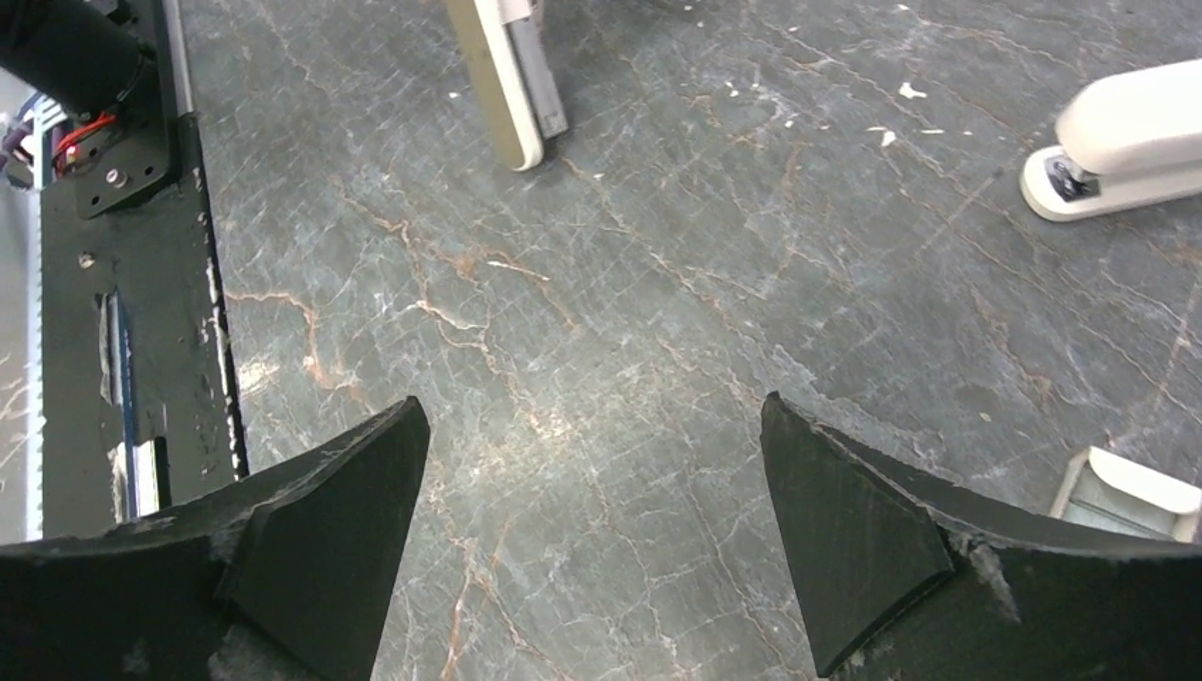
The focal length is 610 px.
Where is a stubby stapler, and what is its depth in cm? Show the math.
Location: (519, 74)
Edge pixels: (473, 89), (547, 64)
Apparent span = sqrt((547 - 473)^2 + (89 - 64)^2) = 78 px
True span ≈ 3.5 cm
Distance = focal length * true span / apparent span = 610 * 3.5 / 78 = 27.4 cm
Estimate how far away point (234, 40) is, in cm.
40.2
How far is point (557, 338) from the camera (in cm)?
27.2
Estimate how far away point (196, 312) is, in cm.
33.3
